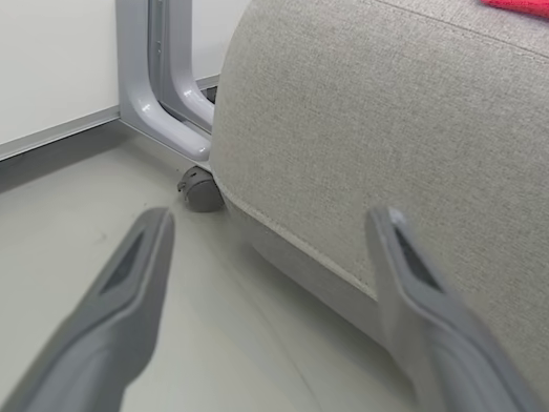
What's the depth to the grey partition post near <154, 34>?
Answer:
0.704 m
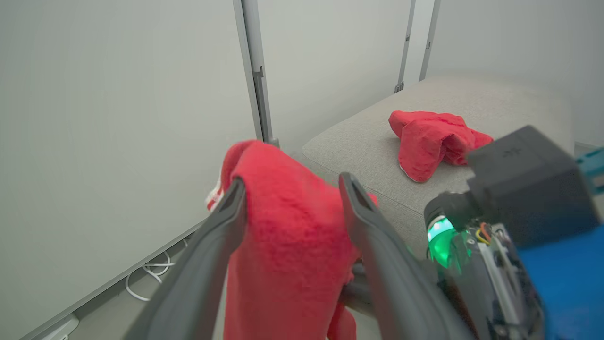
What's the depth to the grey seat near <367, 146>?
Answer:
0.559 m
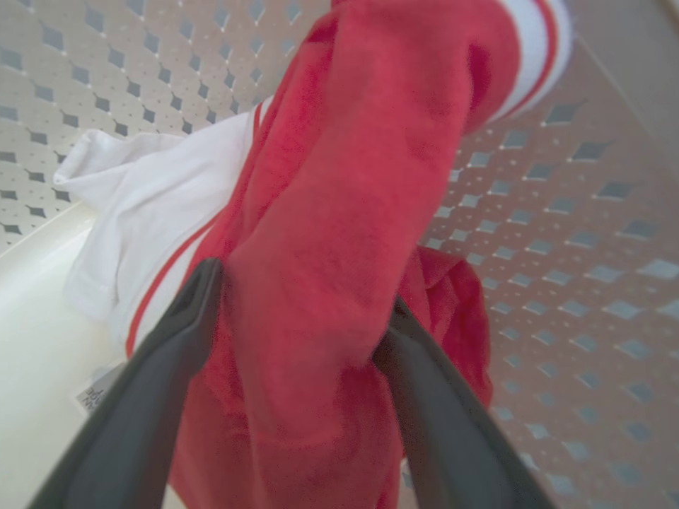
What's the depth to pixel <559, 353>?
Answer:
0.133 m
